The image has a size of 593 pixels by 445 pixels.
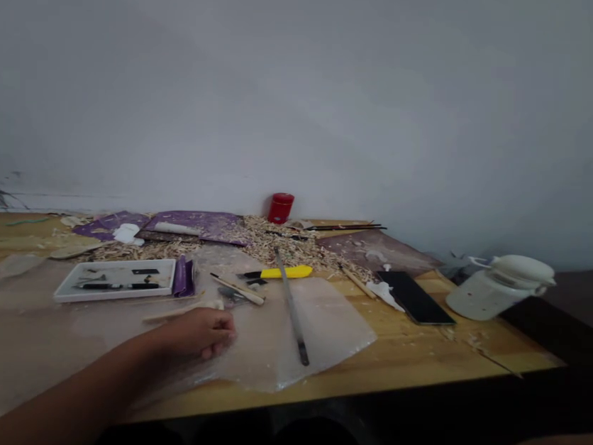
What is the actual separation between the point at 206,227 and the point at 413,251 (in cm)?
62.1

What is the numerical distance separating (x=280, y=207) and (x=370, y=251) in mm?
310

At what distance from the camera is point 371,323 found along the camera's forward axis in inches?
16.88

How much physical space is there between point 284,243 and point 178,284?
31.3cm

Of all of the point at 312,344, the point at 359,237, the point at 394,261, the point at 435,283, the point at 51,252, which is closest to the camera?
the point at 312,344

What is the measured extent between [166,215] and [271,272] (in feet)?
1.342

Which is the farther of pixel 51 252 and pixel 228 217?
pixel 228 217

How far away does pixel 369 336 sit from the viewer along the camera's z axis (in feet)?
1.245

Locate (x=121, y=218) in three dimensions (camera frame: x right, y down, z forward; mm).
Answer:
(-509, -17, 567)

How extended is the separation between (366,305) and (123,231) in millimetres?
593

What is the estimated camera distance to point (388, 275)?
1.917 ft

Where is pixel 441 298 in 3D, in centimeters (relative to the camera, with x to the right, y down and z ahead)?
(30.1, 21.6, 52.8)

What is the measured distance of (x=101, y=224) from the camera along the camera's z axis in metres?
0.520

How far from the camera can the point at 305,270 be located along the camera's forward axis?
506 mm

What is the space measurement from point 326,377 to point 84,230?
669 mm

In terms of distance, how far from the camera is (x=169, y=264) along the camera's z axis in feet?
1.402

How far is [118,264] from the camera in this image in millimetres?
396

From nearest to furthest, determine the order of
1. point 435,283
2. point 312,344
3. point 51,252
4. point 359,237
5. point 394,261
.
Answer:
point 312,344
point 51,252
point 435,283
point 394,261
point 359,237

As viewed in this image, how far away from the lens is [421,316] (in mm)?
591

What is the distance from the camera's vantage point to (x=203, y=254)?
0.485 metres

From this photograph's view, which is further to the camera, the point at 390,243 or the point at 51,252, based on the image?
the point at 390,243

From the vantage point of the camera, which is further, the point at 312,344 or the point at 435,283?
the point at 435,283

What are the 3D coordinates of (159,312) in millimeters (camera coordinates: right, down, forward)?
(-223, 195, 321)
